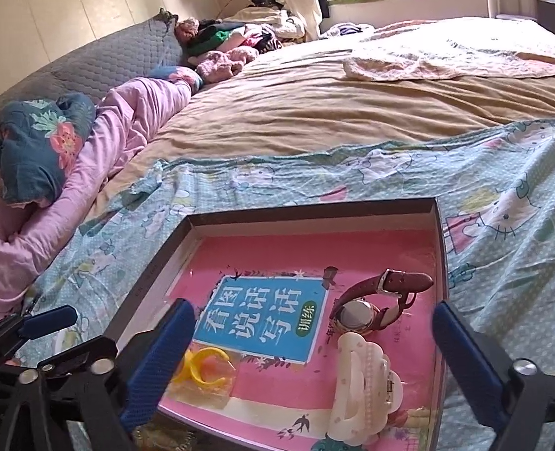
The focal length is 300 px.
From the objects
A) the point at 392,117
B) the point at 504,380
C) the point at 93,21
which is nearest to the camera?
the point at 504,380

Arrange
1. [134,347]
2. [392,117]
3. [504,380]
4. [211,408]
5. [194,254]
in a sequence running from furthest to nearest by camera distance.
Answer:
[392,117] > [194,254] > [211,408] > [134,347] > [504,380]

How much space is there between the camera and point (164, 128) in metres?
1.021

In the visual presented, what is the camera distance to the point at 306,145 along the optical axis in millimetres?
515

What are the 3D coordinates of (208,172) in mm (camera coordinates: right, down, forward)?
(-137, -102, 575)

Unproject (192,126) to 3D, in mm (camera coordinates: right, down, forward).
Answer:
(-273, -309, 898)

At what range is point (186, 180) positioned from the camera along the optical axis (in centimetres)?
57.5

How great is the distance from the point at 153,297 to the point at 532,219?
16.27 inches

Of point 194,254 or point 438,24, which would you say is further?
point 438,24

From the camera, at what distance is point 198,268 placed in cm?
35.8

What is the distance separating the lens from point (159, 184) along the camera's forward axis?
2.058 feet

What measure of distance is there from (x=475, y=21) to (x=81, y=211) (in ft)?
5.662

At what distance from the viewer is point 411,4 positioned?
1.898 meters

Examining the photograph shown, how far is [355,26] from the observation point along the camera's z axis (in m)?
2.053

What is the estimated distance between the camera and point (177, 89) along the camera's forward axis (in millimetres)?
1159

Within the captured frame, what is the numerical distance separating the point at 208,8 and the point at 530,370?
10.342 feet

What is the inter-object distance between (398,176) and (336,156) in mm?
118

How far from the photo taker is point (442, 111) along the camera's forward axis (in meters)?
0.428

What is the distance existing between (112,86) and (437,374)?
1894 mm

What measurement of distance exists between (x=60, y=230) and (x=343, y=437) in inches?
28.07

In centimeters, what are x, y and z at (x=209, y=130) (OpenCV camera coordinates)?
(-19.2, -25.9, 79.1)

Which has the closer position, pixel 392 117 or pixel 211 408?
pixel 211 408

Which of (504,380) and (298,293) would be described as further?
(298,293)
